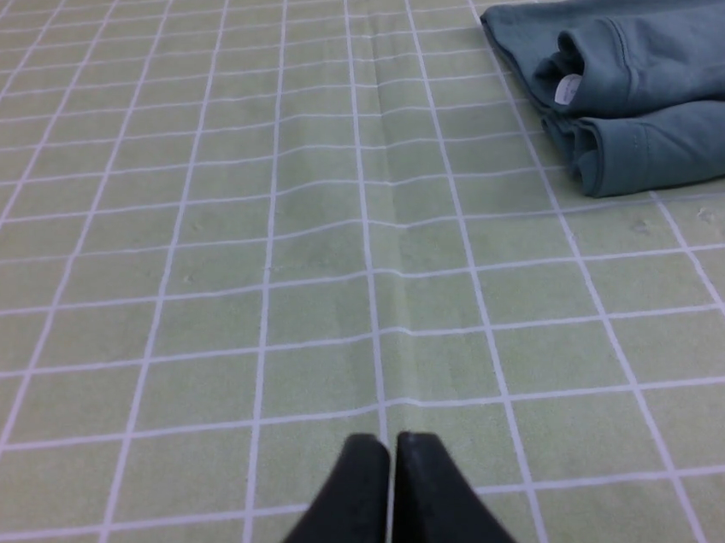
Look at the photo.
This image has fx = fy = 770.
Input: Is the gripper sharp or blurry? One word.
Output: Blurry
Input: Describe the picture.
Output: A folded dark blue-grey cloth lies on a pale green surface with a grid of light lines, with dark gripper tips at the bottom edge.
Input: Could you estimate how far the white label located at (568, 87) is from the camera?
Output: roughly 15.7 in
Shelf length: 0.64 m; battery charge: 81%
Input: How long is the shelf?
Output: The shelf is 0.64 m long.
